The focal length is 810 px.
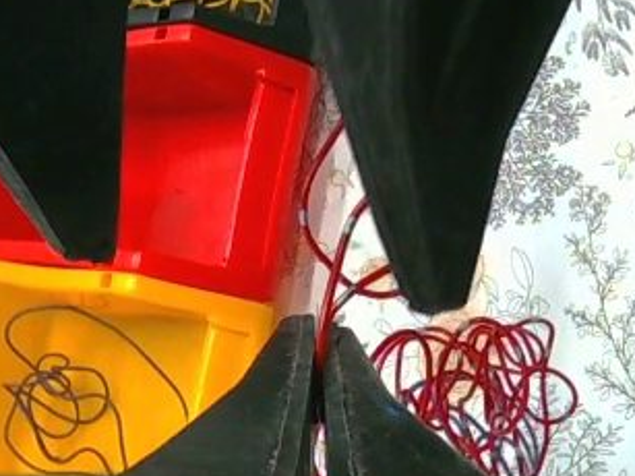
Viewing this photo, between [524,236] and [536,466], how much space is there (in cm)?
9.9

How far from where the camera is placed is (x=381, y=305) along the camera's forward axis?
0.387 meters

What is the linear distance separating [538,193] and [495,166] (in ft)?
0.837

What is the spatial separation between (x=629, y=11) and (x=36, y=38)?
29.6 cm

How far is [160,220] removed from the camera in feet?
1.517

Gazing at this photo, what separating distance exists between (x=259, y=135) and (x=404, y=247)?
0.940 feet

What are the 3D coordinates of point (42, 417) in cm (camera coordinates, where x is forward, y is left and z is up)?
(44.7, 15.1, -9.9)

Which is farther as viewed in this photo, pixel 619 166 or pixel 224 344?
pixel 224 344

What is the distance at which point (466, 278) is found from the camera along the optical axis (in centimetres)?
12.3

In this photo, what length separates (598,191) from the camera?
0.352 m

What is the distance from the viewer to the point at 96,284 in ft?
1.212

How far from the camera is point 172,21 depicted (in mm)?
388

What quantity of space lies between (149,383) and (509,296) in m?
0.197

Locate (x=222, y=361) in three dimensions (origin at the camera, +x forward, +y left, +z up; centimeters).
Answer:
(37.3, 4.3, -5.6)

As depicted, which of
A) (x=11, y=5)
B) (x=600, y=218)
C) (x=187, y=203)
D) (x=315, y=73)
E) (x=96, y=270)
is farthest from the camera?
(x=187, y=203)

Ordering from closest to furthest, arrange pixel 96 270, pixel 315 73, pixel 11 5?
pixel 11 5 → pixel 96 270 → pixel 315 73

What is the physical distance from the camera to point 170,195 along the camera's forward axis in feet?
1.521

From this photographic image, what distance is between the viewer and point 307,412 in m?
0.104

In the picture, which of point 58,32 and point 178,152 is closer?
point 58,32

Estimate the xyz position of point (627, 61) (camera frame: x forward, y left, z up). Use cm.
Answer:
(36.1, -13.9, 7.9)

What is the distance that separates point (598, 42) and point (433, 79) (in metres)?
0.300

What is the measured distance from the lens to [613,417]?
12.83 inches

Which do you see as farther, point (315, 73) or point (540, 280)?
point (315, 73)
